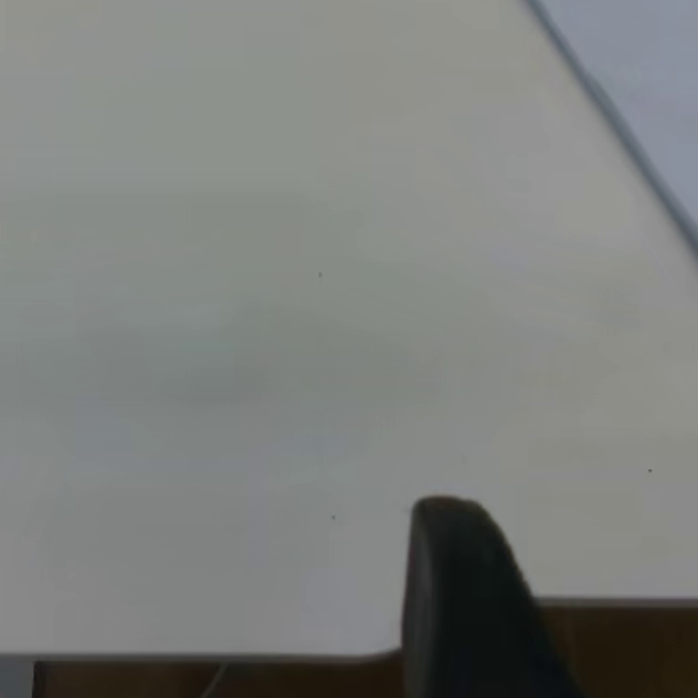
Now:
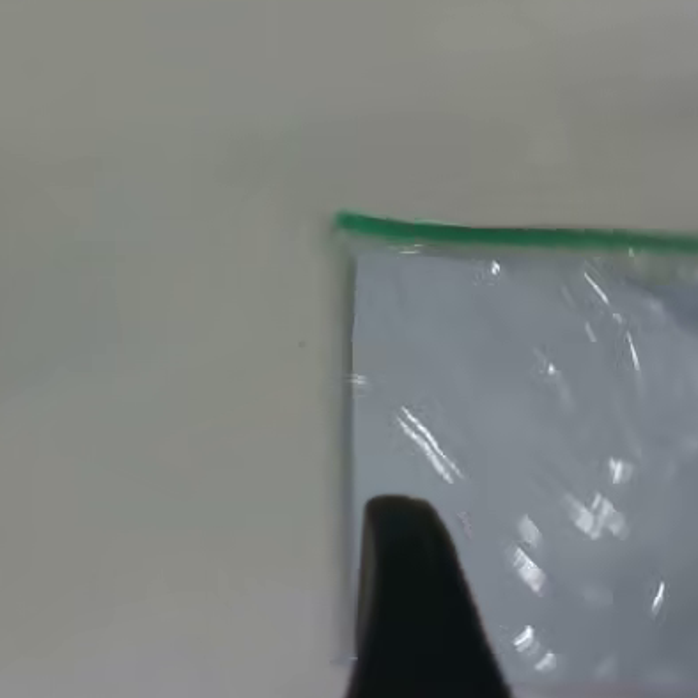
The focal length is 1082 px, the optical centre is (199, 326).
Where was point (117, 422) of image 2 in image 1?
[455, 29]
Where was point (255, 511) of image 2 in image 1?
[561, 121]
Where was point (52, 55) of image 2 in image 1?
out of view
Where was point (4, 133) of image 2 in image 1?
out of view
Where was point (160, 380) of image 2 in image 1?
[502, 6]
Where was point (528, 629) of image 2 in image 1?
out of view
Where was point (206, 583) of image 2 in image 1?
[499, 161]
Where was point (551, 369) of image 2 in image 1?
out of view
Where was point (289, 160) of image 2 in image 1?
out of view
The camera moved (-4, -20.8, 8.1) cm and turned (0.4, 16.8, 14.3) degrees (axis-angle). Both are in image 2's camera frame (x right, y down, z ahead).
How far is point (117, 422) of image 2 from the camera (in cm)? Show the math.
Same point in image 1: (455, 29)
Lens distortion: small
Corrected for the turn = (455, 29) rotated by (-0.4, -16.8, -14.3) degrees = (58, 28)
Disparity in y = 28 − 422 = -394 px
Pixels from centre = 28 − 326 = -298 px
Depth = (focal length × move down − pixels from centre × move ahead) / disparity = (1082 × (-20.8) − (-298) × 8.1) / (-394) = (-22505.6 − (-2413.8)) / (-394) = -20091.8 / (-394) = 51.0 cm
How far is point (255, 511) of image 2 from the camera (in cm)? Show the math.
Same point in image 1: (561, 121)
Lens distortion: small
Corrected for the turn = (561, 121) rotated by (-0.4, -16.8, -14.3) degrees = (177, 97)
Disparity in y = 97 − 511 = -414 px
Pixels from centre = 97 − 326 = -229 px
Depth = (focal length × move down − pixels from centre × move ahead) / disparity = (1082 × (-20.8) − (-229) × 8.1) / (-414) = (-22505.6 − (-1854.9)) / (-414) = -20650.7 / (-414) = 49.9 cm
